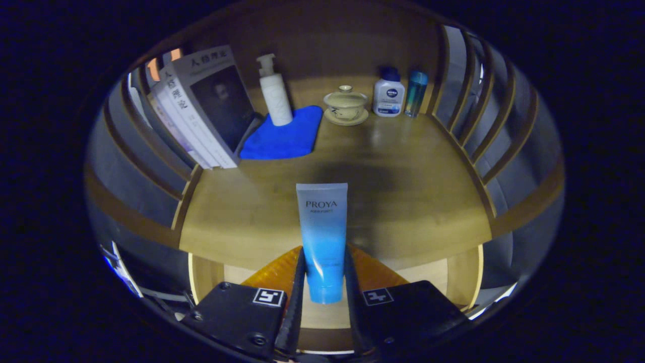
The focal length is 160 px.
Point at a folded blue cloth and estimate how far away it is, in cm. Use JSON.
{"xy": [284, 136], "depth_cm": 26.5}
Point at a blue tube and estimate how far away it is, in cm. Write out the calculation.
Position in the image: (322, 237)
Endpoints: (302, 244), (346, 243)
Size in the image = sqrt((346 - 302)**2 + (244 - 243)**2) = 44 px
Real size ~ 3.4 cm
Distance = focal length * real size / size in the image = 160 * 3.4 / 44 = 12.4 cm
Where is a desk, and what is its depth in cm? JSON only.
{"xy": [412, 167], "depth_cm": 22.5}
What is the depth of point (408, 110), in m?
0.301
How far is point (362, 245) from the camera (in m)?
0.169
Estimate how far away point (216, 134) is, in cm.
19.8
